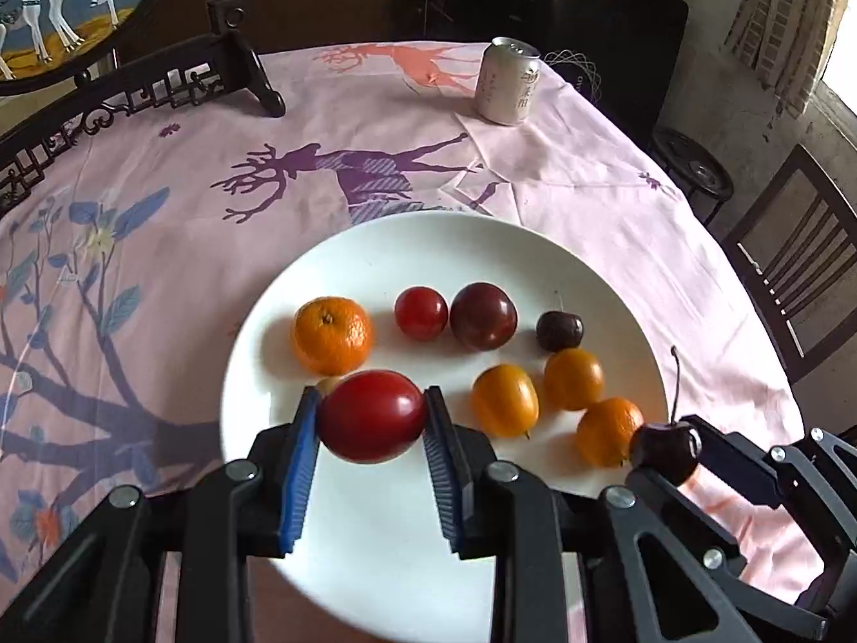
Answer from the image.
> If someone pokes the left side of the dark plum from the camera's perspective, does it slide farther or closer with respect to the mandarin @ (x=332, y=335)?
farther
> Drawing a vertical divider line midway between the dark plum and the mandarin @ (x=332, y=335), which side of it is the dark plum on, left or right?
right
